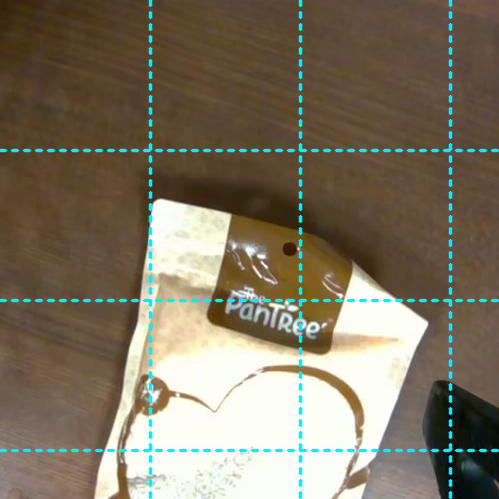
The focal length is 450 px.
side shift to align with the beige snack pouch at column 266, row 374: 3.4 centimetres right
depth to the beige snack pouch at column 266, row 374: 24.7 centimetres
